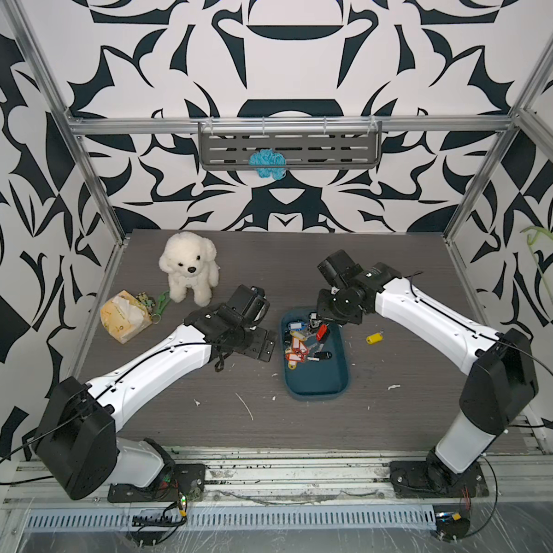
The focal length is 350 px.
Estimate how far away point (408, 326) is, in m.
0.563
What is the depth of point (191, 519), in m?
0.712
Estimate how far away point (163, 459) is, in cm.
63.9
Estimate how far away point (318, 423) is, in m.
0.836
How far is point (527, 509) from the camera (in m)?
0.730
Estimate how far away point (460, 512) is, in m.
0.721
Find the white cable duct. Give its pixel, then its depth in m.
(374, 516), 0.721 m
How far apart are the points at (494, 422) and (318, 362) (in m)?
0.488
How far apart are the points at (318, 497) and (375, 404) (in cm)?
25.0
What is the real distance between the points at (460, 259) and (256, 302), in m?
0.903
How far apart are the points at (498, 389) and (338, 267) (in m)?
0.320
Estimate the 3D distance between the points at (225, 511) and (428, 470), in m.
0.417
